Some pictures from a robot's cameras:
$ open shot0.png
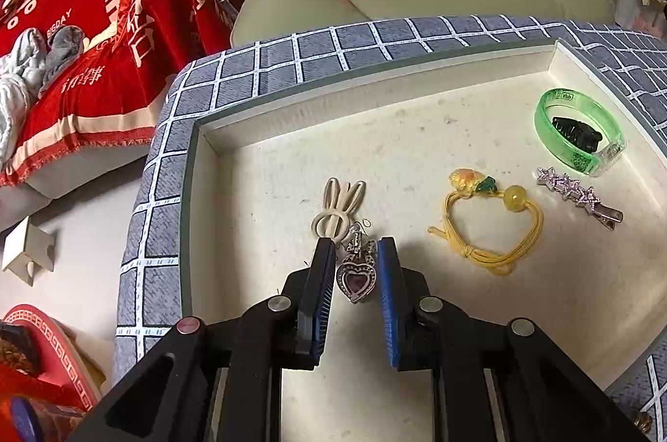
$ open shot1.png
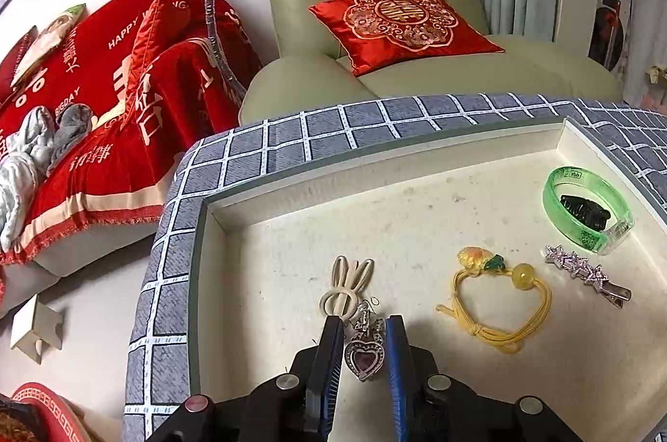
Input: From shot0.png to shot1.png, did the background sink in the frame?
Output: yes
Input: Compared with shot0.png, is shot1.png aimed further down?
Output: no
